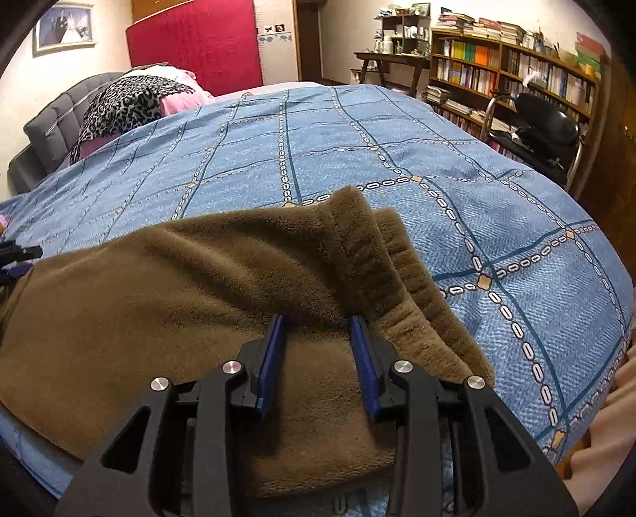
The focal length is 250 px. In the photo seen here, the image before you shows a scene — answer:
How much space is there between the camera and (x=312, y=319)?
116 millimetres

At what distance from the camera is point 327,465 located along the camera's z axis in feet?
0.221

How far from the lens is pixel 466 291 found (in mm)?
141

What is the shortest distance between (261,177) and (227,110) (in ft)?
1.340

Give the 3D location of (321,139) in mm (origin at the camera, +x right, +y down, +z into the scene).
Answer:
(10, -188, 347)

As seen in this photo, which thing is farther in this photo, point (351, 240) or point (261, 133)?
point (261, 133)

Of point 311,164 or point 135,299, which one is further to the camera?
point 311,164

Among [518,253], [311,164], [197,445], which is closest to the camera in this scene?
[197,445]

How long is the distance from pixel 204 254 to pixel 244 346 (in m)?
0.066

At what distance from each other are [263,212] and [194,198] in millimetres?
176

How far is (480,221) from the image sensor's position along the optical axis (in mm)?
177

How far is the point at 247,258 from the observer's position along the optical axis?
0.425ft

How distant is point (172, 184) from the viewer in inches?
11.87

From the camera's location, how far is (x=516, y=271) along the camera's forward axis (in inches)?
5.60

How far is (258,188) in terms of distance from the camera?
259mm

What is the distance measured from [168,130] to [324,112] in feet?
1.303

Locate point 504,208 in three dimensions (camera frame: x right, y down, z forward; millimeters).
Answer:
(187, -51, 185)

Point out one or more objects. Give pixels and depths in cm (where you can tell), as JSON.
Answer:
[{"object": "ribbed waistband", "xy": [401, 278], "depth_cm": 12.3}, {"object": "leopard-print cloth", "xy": [123, 103]}, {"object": "brown fleece pants", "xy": [222, 286], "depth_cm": 12.2}]
